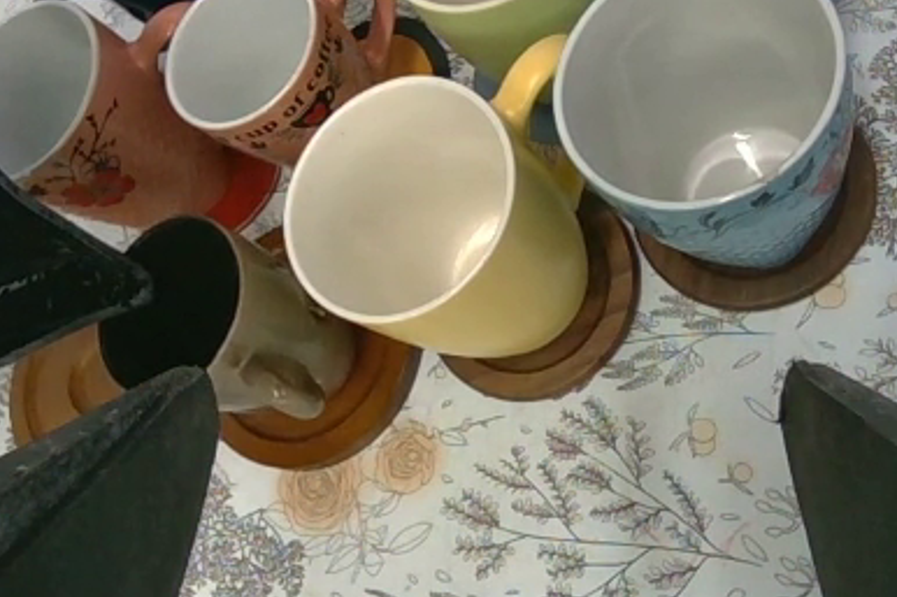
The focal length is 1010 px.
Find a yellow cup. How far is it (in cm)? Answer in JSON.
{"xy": [433, 231], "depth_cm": 38.4}
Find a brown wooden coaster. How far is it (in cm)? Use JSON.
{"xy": [735, 289], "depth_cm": 36.5}
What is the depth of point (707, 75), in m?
0.339
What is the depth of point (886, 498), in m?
0.110
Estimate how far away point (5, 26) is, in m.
0.416
